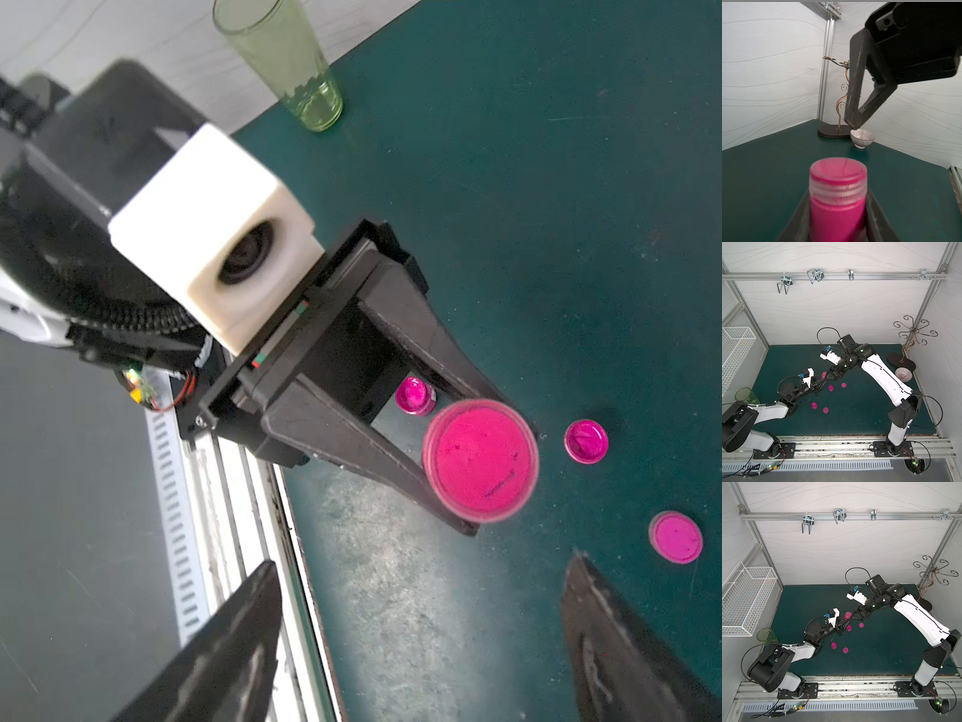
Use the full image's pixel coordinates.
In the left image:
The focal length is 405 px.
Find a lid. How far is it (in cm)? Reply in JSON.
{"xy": [480, 459], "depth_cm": 11.6}
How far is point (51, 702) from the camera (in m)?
0.437
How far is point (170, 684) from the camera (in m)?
0.067
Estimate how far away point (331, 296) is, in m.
0.157
